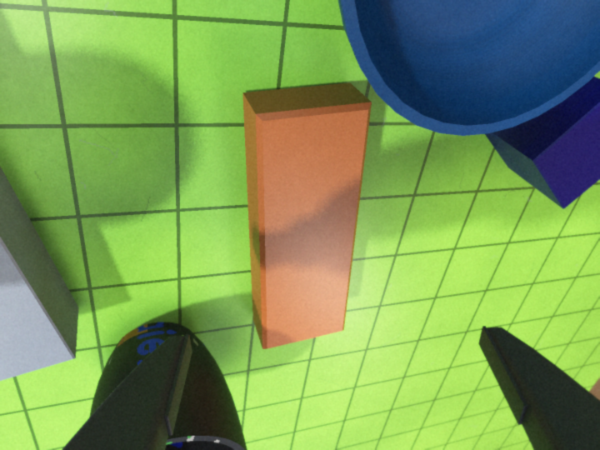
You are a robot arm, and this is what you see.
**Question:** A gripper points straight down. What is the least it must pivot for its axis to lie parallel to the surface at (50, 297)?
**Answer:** 0°.

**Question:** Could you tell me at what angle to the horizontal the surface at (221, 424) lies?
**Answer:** 90°.

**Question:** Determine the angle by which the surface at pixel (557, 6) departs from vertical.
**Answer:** 48°.

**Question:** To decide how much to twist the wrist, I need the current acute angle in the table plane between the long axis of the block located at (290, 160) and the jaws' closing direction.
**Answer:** 88°.

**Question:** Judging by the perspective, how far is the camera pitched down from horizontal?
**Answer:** 49°.

